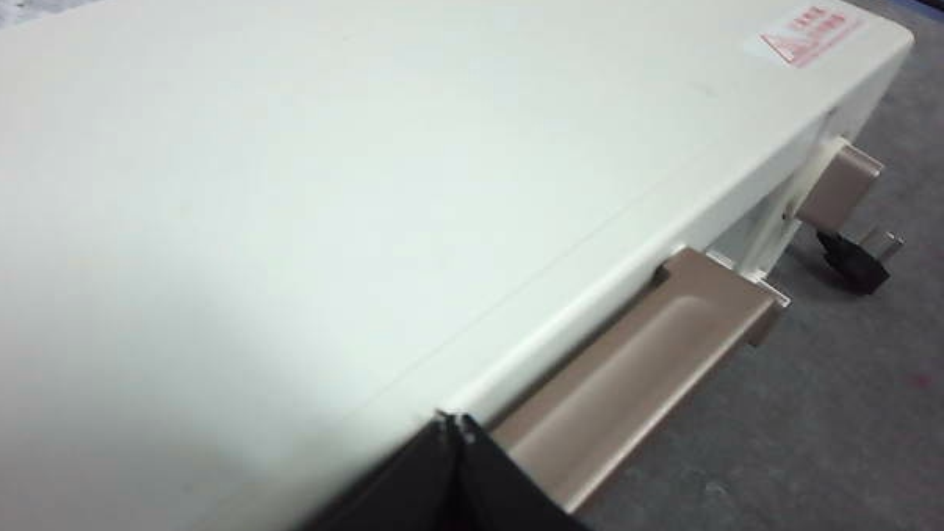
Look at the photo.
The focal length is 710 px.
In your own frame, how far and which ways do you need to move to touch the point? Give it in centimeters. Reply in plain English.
The hand-frame displacement from the fingertips to the point is 0.1 centimetres left, 0.7 centimetres up and 0.1 centimetres forward.
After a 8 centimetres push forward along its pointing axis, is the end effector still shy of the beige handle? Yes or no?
no
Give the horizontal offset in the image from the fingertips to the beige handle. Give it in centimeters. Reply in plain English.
In the left-right direction, the beige handle is displaced from the claw by 3.9 centimetres right.
